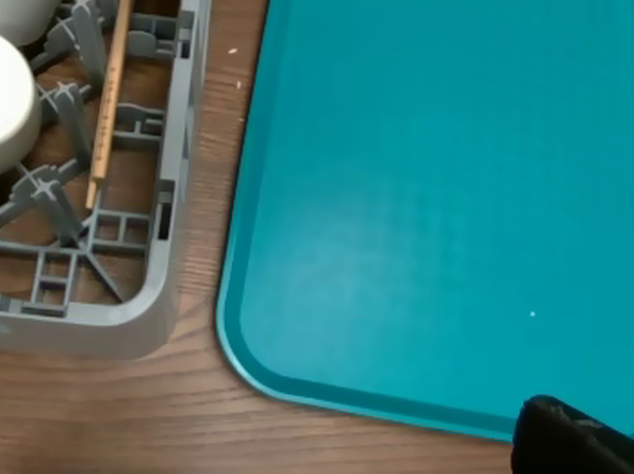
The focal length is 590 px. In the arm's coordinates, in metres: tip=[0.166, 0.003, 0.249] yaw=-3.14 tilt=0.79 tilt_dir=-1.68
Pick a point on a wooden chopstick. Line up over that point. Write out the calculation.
Wooden chopstick: at (102, 147)
Where the gripper would land: (181, 413)
Error right in the image ≈ -0.053 m
Error up in the image ≈ 0.147 m
Image right, in the arm's axes = (cos(yaw), sin(yaw)) = (cos(-3.14), sin(-3.14)) = (-1.000, -0.002)
Image up, in the arm's axes = (-sin(yaw), cos(yaw)) = (0.002, -1.000)
Move = error right × image right + error up × image up = -0.053 × (-1.000, -0.002) + 0.147 × (0.002, -1.000) = (0.053, -0.147) m
Target = tip + move = (0.166, 0.003) + (0.053, -0.147) = (0.219, -0.144) m
Length of the move = √(0.053² + (-0.147)²) = 0.156 m
Already lined up (within 0.02 m)? 0.156 ≥ 0.02, so no
